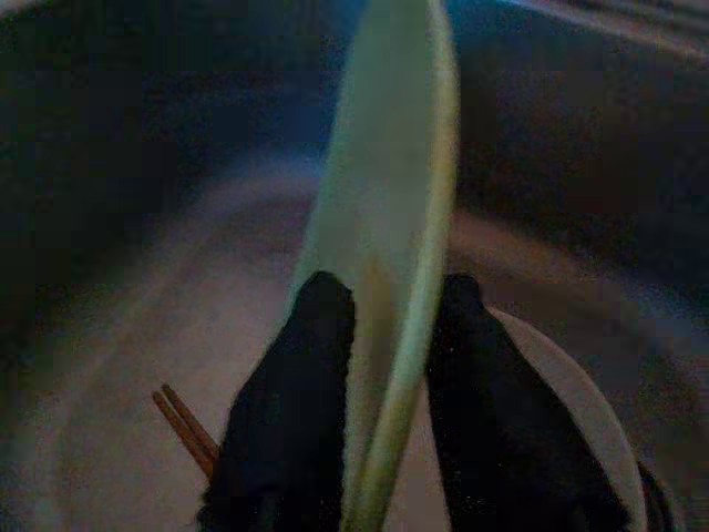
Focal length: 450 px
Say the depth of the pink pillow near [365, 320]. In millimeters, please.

not in view

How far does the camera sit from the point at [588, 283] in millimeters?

roughly 333 millimetres

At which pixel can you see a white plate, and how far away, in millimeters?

[587, 409], 268 millimetres

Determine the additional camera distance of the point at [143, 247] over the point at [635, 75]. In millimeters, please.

roughly 43 millimetres

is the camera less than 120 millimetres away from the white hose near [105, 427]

white hose not visible

